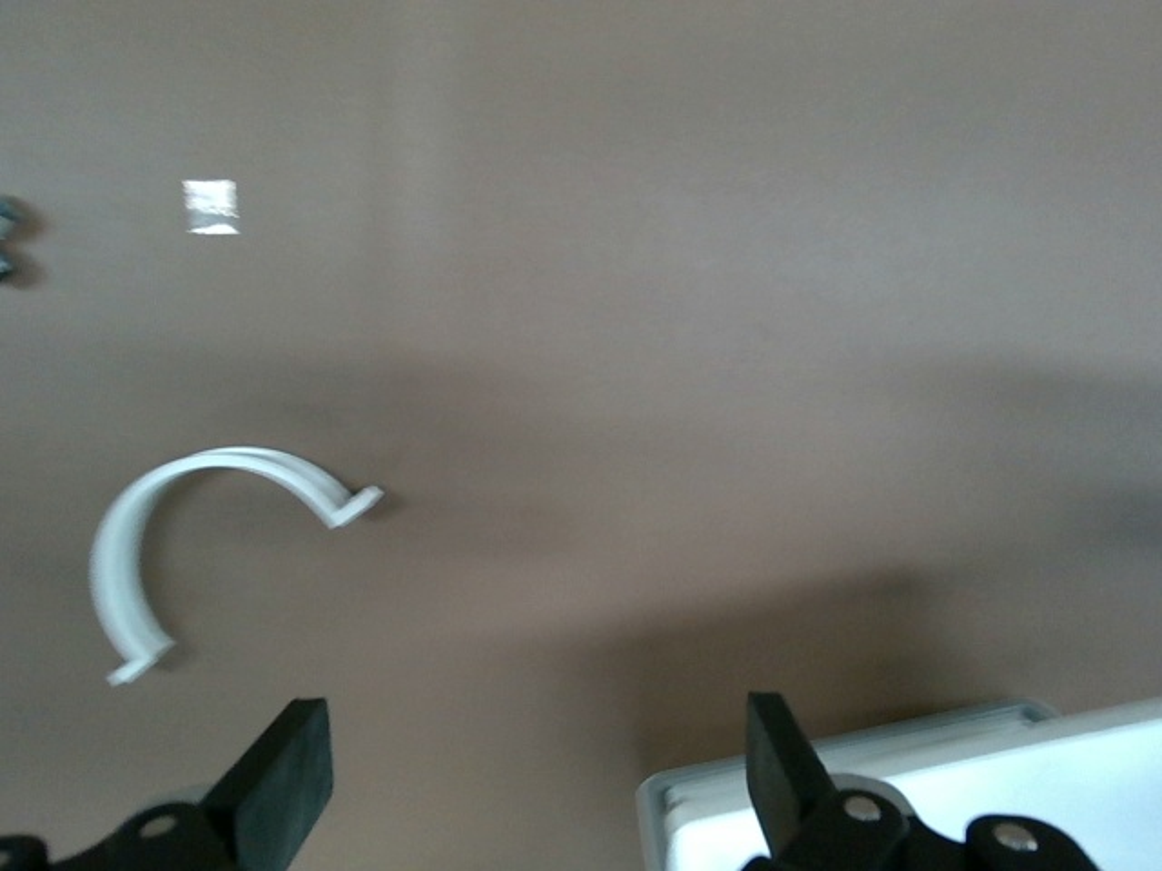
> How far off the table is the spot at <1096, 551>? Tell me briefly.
Its height is 0mm.
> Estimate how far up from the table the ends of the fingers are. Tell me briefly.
The tips are 283mm up.
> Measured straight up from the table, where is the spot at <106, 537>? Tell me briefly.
It's 16mm up.
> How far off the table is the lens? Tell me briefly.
It's 433mm up.
